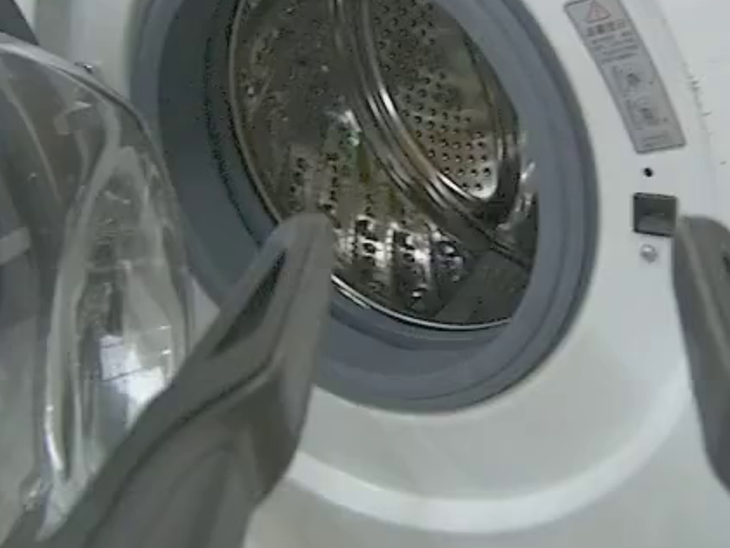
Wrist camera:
Is the distance from the camera to the spot at pixel <661, 515> greater than the distance to the spot at pixel <278, 519>? no
Please identify which of the spot at pixel <111, 547> and the spot at pixel <418, 316> is nearest the camera. Of the spot at pixel <111, 547> and the spot at pixel <418, 316>, the lower depth value goes to the spot at pixel <111, 547>.
For this image, is the camera closer to the spot at pixel <486, 465> or not, when compared with the spot at pixel <658, 174>? no
Along the viewing direction, how far away is the spot at pixel <425, 314>, in centimetres? The camera sees the spot at pixel <425, 314> at a depth of 59.0 centimetres.
How far does the spot at pixel <418, 316> sit from the spot at pixel <661, 515>, in centimetres? In the real scene, the spot at pixel <661, 515> and the spot at pixel <418, 316> are separated by 20.7 centimetres, point to point.
I'd like to know the distance between the spot at pixel <486, 465> and the spot at pixel <425, 314>. Give it in centimetres. The 3D distance between the spot at pixel <486, 465> and the spot at pixel <425, 314> comes to 10.8 centimetres.
